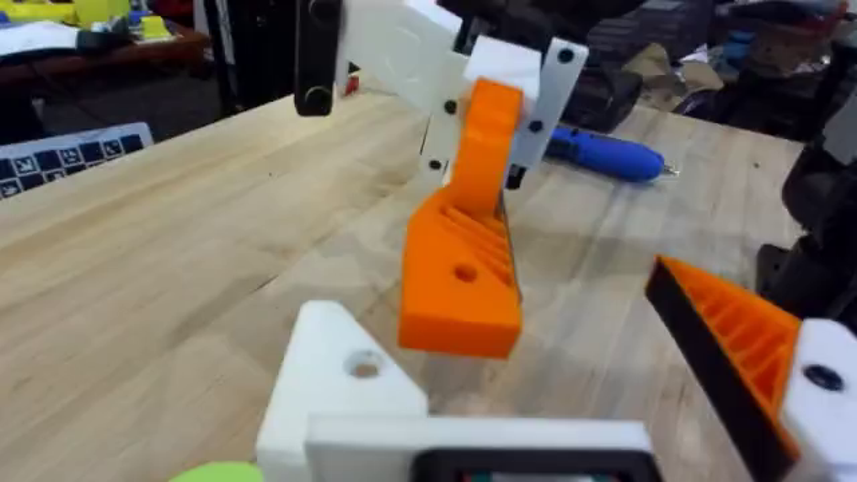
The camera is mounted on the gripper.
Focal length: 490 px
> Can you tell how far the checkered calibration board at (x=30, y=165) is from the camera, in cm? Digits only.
129.6
